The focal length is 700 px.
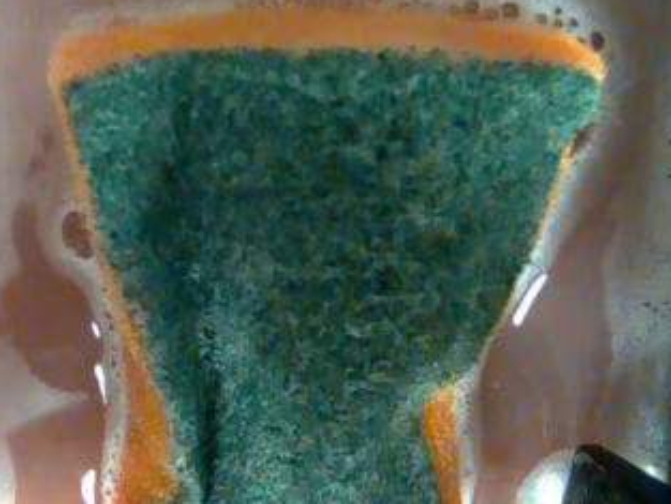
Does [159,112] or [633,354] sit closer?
[159,112]

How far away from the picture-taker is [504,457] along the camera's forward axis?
111mm

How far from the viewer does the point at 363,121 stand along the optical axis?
76mm

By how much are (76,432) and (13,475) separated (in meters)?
0.01

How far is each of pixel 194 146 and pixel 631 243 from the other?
62mm

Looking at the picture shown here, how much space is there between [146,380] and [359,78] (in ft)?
0.15

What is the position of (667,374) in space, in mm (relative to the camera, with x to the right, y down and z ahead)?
(49, 18, 108)

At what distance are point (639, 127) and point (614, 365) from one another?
0.115ft

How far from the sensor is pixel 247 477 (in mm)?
90

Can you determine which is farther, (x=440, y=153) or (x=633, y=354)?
(x=633, y=354)

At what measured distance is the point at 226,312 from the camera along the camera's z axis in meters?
0.08

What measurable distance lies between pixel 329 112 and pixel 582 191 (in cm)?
4.1

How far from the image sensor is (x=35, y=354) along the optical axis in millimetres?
96

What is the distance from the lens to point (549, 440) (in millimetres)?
110

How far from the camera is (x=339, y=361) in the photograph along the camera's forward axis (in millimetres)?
87

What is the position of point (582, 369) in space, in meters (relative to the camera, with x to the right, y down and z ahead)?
(0.036, 0.017, 0.106)

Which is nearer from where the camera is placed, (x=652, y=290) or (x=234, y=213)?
(x=234, y=213)

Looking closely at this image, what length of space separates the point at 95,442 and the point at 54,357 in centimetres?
1.5

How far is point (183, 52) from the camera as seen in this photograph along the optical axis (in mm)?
73

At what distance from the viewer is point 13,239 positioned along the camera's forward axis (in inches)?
3.54

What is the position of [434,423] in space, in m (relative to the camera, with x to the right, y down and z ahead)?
(0.013, 0.023, 0.094)
